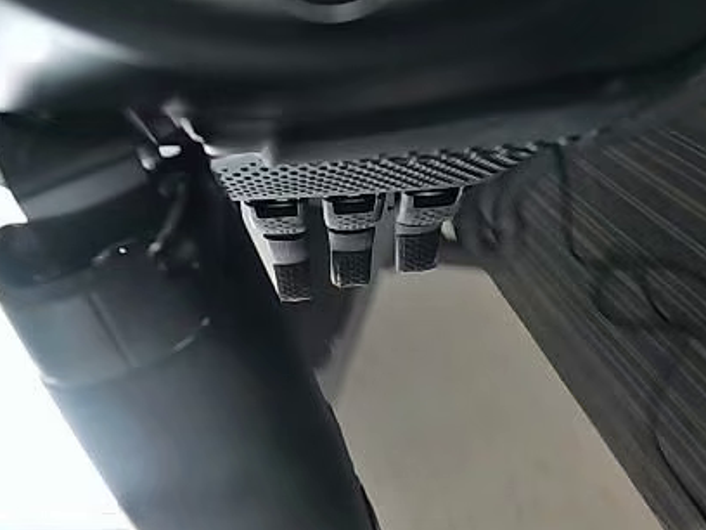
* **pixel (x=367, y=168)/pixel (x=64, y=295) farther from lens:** Pixel (x=367, y=168)
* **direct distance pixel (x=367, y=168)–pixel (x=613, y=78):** 4.0 cm
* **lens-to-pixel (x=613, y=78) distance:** 6.2 cm
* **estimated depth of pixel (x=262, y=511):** 7.2 cm
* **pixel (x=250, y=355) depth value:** 6.8 cm
